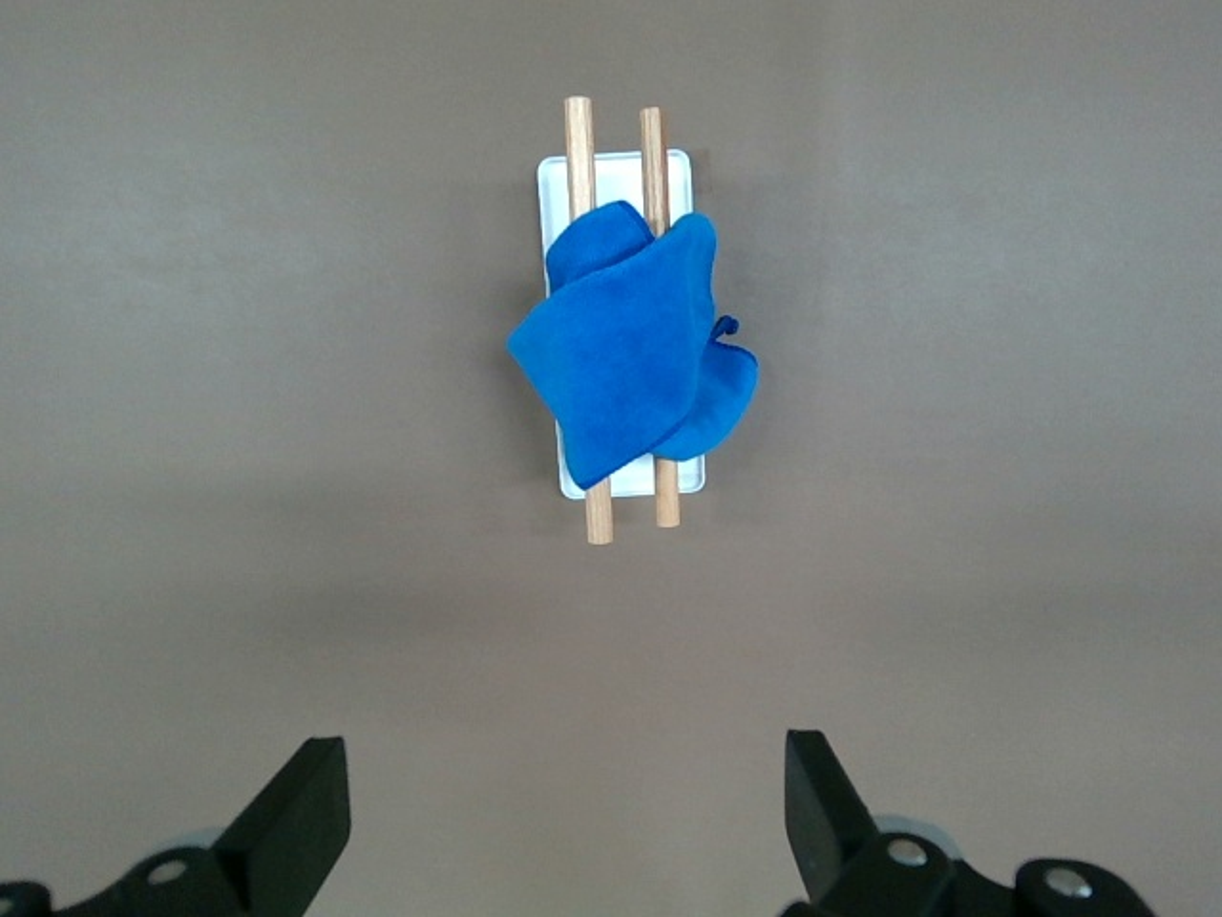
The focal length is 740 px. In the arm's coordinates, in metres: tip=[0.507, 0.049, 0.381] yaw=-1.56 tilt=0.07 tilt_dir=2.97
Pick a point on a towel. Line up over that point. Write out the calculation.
Towel: at (621, 352)
Where the gripper would land: (604, 504)
Gap right in the picture ≈ 0.012 m
Gap up in the picture ≈ 0.084 m
Picture right, in the arm's axes = (cos(yaw), sin(yaw)) = (cos(-1.56), sin(-1.56)) = (0.011, -1.000)
Picture up, in the arm's axes = (-sin(yaw), cos(yaw)) = (1.000, 0.011)
Move = gap right × picture right + gap up × picture up = 0.012 × (0.011, -1.000) + 0.084 × (1.000, 0.011) = (0.084, -0.011) m
Goal = tip + move = (0.507, 0.049) + (0.084, -0.011) = (0.591, 0.038) m
Distance to move = √(0.084² + (-0.011)²) = 0.085 m
Lined up before moving (within 0.02 m)? 0.085 ≥ 0.02, so no
